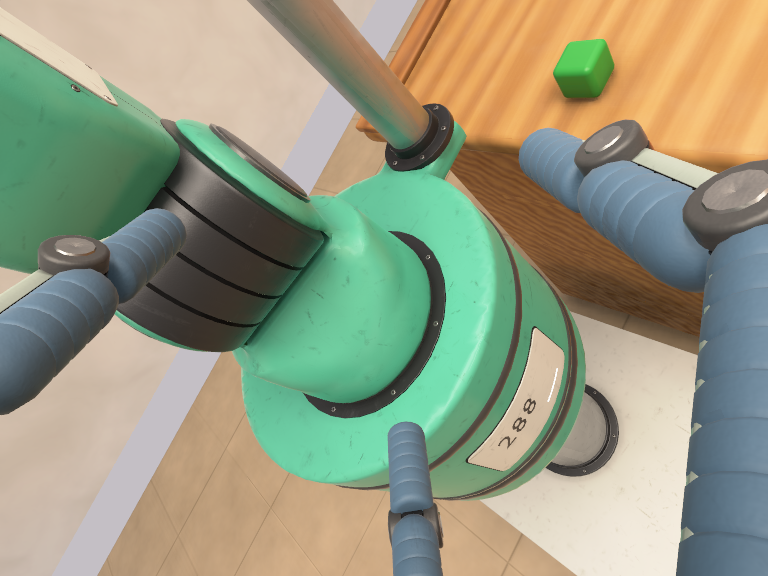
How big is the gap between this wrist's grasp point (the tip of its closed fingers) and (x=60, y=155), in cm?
17.1

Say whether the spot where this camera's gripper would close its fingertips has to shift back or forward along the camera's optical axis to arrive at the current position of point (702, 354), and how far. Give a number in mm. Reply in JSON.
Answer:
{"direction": "back", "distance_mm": 109}

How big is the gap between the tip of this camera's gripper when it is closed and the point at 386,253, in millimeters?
214

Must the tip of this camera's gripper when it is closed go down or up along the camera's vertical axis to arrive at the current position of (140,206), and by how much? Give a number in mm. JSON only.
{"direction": "up", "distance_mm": 48}

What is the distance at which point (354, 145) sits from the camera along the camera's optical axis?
2.513 m

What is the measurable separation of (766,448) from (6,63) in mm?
270

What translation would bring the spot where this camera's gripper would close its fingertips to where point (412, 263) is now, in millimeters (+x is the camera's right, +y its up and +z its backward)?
(30, 22, -246)

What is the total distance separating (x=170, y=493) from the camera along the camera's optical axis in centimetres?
231.9

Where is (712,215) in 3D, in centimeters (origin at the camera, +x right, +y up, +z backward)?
(4.8, 1.1, -6.8)

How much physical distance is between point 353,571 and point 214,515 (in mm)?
837

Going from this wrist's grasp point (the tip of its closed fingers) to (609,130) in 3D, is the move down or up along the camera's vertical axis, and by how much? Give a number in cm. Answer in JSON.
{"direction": "up", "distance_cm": 3.6}

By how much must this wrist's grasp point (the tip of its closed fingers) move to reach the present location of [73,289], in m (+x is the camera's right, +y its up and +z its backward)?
(-0.064, 0.000, 0.064)

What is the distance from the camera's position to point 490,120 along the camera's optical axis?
0.662 m

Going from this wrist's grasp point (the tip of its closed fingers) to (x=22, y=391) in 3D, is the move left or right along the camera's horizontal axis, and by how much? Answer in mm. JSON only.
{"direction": "left", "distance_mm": 61}

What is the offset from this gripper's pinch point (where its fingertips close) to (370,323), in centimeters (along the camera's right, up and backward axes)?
(-0.6, -2.9, -20.9)

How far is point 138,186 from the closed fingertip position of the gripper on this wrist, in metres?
0.174

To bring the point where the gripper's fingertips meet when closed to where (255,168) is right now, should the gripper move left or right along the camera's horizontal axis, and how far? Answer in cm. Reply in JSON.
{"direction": "left", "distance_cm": 7.7}

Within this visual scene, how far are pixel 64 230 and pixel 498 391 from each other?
13.17 inches

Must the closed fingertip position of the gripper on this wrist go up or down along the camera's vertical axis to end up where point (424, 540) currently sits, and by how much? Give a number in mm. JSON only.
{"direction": "down", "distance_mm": 82}

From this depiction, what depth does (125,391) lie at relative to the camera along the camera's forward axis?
2.696 meters
